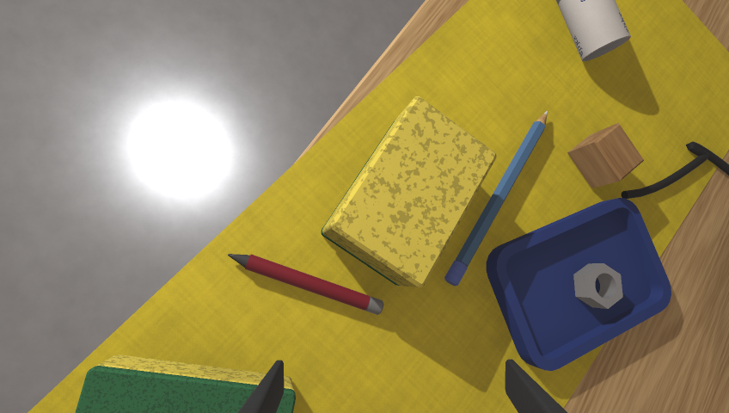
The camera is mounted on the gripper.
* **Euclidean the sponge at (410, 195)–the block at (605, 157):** 0.15 m
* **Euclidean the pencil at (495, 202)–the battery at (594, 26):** 0.15 m
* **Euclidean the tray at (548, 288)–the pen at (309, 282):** 0.16 m
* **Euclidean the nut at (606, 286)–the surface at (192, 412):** 0.26 m
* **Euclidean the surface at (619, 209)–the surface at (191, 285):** 0.29 m
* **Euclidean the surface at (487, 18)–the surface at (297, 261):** 0.22 m
